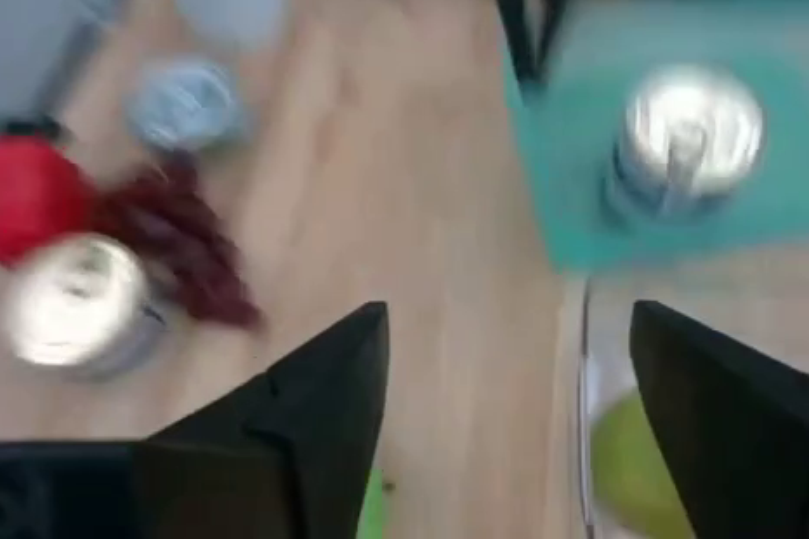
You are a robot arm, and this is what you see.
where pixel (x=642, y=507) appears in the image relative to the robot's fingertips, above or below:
below
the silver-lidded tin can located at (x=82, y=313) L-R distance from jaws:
23cm left
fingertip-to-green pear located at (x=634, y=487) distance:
22cm
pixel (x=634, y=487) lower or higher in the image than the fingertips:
lower
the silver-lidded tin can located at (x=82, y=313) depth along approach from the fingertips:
19cm
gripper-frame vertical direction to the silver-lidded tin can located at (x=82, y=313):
down
